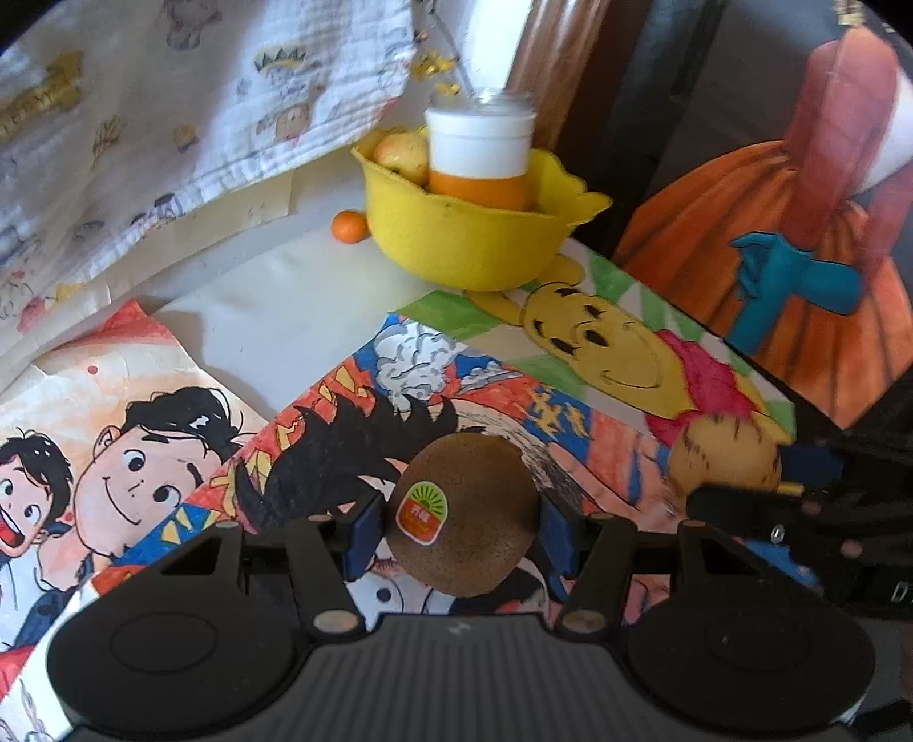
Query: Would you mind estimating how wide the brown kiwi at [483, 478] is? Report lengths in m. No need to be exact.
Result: Roughly 0.05 m.
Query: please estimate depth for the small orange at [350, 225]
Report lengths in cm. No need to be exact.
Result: Roughly 35 cm.
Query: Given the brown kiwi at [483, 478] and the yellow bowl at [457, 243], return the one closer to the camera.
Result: The brown kiwi.
